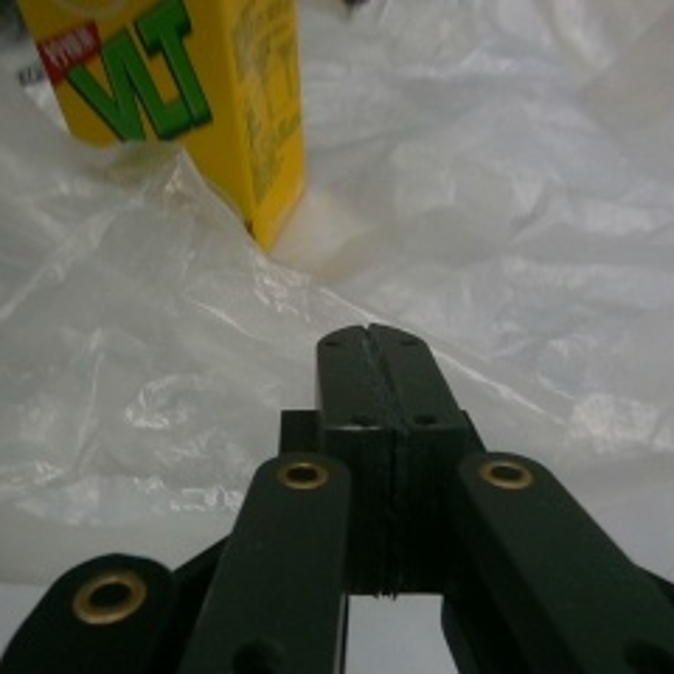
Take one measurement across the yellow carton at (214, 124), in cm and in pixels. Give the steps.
Physical size ≈ 7.0 cm
Edges: (68, 124), (299, 124)
Apparent size = 299 - 68 = 231 px
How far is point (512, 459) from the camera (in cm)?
7.4
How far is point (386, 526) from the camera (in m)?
0.080
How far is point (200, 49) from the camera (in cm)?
15.1
